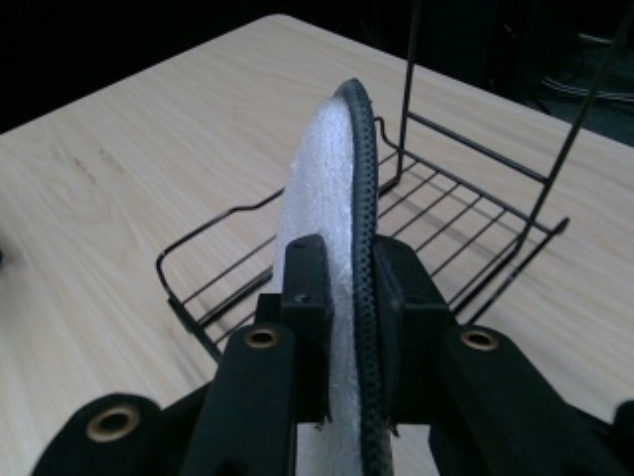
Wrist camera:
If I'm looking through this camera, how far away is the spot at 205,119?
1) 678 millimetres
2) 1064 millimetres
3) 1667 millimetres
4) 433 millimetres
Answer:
4
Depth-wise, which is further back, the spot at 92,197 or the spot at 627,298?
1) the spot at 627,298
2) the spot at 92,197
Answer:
2
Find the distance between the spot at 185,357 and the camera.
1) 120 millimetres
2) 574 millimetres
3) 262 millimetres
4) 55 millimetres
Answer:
3
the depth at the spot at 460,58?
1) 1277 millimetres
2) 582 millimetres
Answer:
1
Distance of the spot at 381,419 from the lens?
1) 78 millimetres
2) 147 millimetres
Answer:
1
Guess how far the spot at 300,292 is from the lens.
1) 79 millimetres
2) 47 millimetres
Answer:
1
